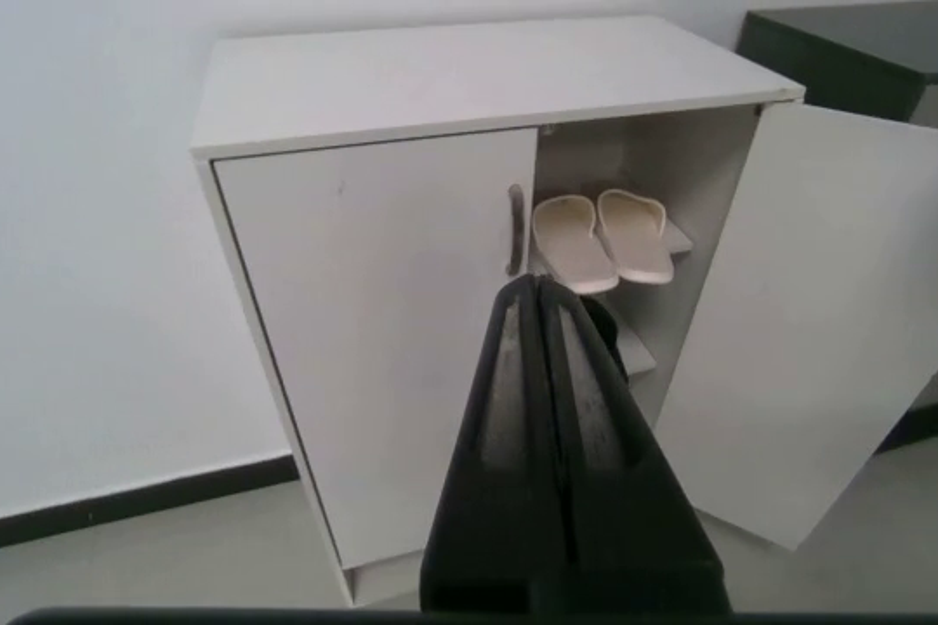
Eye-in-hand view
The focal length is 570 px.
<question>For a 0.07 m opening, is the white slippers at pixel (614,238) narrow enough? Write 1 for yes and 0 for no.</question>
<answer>0</answer>
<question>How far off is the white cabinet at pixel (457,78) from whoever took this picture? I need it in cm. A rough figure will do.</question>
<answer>43</answer>
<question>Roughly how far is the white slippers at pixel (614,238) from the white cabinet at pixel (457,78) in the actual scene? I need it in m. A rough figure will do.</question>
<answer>0.24</answer>
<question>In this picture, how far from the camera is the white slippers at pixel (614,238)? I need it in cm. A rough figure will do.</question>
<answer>59</answer>
